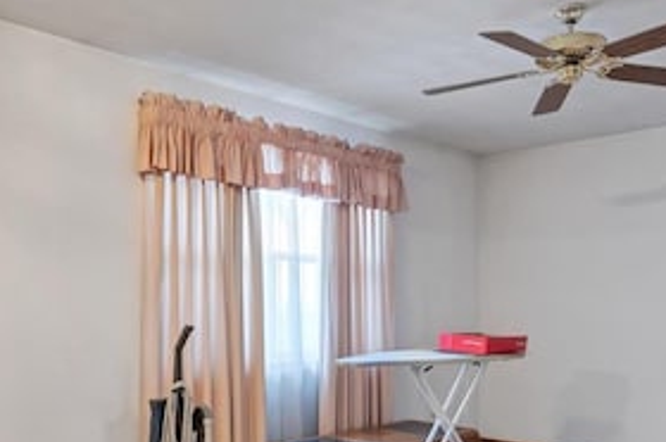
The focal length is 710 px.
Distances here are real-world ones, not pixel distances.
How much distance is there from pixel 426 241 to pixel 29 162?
3205 millimetres

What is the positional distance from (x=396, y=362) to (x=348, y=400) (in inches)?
43.3

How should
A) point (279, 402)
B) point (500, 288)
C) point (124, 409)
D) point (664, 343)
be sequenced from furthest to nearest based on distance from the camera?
point (500, 288), point (664, 343), point (279, 402), point (124, 409)

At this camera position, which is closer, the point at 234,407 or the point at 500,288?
the point at 234,407

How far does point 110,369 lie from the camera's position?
11.1 ft

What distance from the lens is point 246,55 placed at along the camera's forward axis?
3.68 meters

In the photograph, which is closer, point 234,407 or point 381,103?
point 234,407

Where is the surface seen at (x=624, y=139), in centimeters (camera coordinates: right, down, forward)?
(212, -56, 543)

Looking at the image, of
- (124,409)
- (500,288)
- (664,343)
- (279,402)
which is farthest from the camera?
(500,288)

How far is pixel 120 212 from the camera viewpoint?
11.6 feet

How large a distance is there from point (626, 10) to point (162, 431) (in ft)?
8.78

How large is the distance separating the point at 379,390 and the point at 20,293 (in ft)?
8.42

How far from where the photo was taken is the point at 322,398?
4382 millimetres

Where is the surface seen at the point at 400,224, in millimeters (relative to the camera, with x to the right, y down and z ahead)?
(494, 52, 5380)

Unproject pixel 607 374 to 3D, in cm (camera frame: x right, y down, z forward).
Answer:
(205, 117, 533)

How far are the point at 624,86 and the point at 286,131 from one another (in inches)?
76.5

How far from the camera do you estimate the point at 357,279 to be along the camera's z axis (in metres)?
4.76

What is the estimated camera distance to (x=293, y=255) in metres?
4.42

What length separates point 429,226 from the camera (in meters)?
5.65

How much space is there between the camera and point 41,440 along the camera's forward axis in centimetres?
309

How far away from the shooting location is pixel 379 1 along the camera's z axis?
3.09 meters

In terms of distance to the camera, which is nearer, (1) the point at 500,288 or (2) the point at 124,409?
(2) the point at 124,409

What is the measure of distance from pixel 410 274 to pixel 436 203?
0.65m
